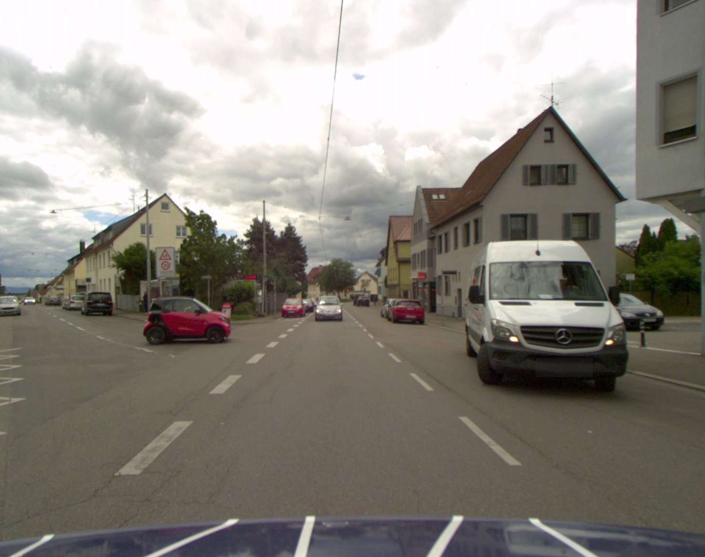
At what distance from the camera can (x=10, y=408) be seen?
6.39m

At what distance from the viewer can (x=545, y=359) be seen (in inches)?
255

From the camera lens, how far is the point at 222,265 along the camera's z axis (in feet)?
92.1

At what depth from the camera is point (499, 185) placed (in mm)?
25001

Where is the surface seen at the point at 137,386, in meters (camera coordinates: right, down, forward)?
(-4.12, 2.06, 7.85)

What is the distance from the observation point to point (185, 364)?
33.3 ft

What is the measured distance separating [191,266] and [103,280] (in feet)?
89.3

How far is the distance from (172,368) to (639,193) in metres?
12.1

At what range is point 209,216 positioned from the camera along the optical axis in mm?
27604

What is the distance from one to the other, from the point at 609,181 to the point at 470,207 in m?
7.18

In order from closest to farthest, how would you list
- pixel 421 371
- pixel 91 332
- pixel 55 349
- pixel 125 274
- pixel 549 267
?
pixel 549 267 → pixel 421 371 → pixel 55 349 → pixel 91 332 → pixel 125 274

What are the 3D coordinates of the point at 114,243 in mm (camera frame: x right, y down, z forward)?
(-24396, -3505, 42354)

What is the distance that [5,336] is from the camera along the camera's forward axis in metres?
17.5

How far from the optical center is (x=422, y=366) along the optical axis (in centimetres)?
1014

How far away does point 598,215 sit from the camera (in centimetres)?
2531

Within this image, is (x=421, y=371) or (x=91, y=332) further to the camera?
(x=91, y=332)

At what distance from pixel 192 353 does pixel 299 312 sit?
19.7m

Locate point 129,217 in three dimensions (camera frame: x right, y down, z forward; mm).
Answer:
(-25176, -6870, 47014)

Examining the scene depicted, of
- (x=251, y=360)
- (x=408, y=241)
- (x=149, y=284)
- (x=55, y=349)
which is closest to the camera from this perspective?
(x=251, y=360)

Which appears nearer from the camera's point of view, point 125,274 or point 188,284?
point 188,284

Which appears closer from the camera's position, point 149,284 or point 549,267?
point 549,267

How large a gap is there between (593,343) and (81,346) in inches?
576

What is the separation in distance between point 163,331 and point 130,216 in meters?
39.6
